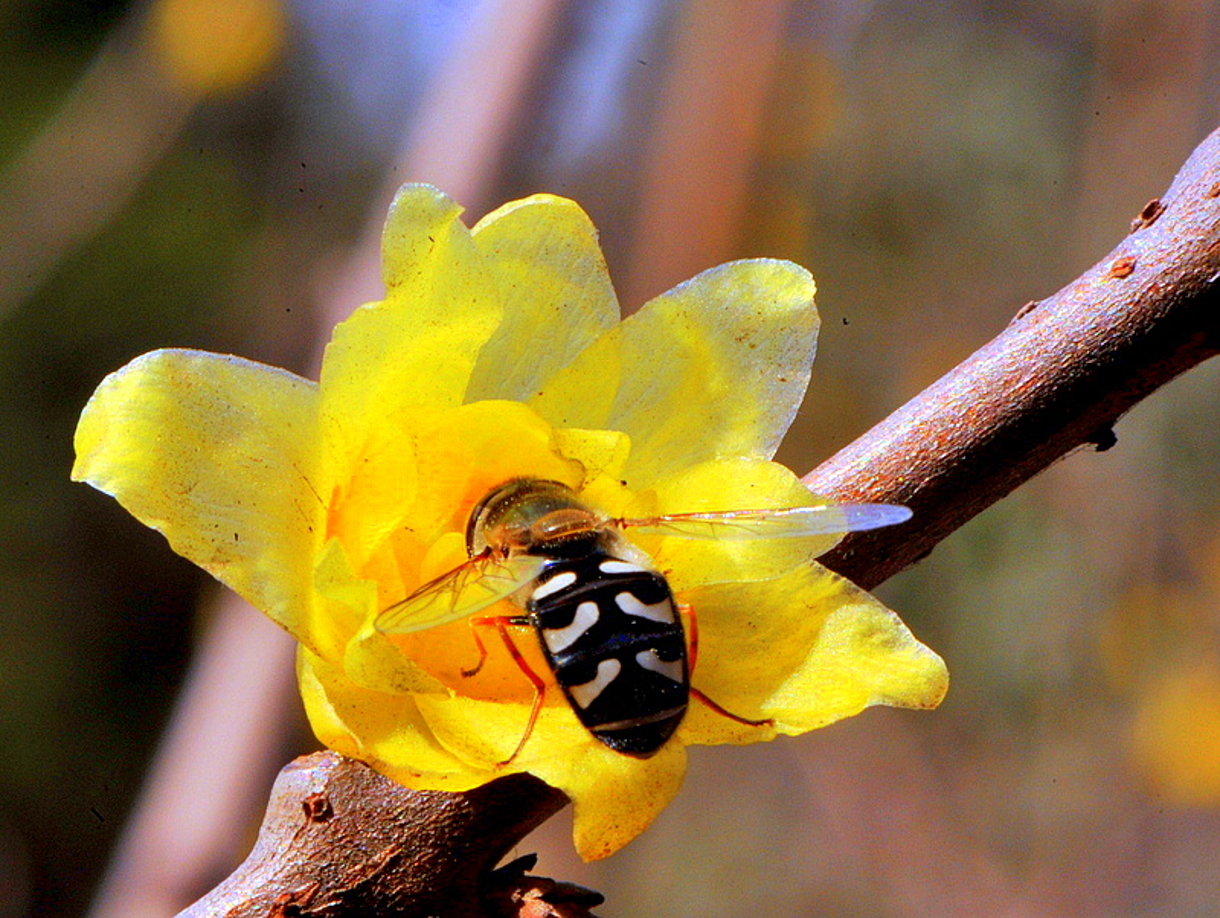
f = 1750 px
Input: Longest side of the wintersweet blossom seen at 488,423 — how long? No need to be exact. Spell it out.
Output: Three centimetres.
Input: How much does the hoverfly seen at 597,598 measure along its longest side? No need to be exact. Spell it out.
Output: Two centimetres.
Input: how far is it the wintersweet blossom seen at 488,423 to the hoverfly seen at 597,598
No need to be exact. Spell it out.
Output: One centimetre.
